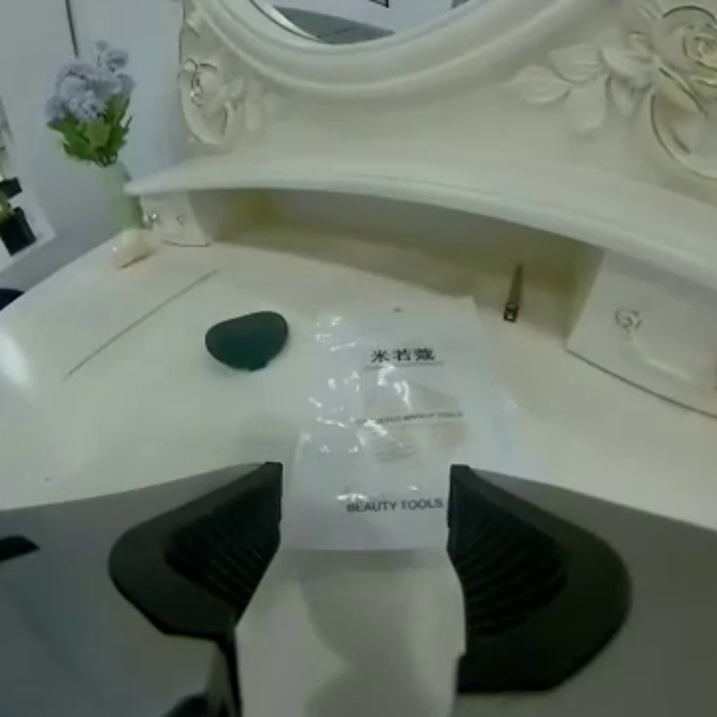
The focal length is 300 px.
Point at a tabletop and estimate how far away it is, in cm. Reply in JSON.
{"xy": [88, 377], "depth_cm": 18.5}
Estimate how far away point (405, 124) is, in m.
0.241
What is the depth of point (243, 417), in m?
0.156
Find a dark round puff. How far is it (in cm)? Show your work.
Position in the image: (249, 341)
Opposite edges: (209, 353), (288, 332)
Size in the image = sqrt((288 - 209)^2 + (353 - 332)^2) = 82 px
Physical size ≈ 5.3 cm
Depth = focal length * physical size / size in the image = 300 * 5.3 / 82 = 19.4 cm
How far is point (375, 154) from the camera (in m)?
0.253
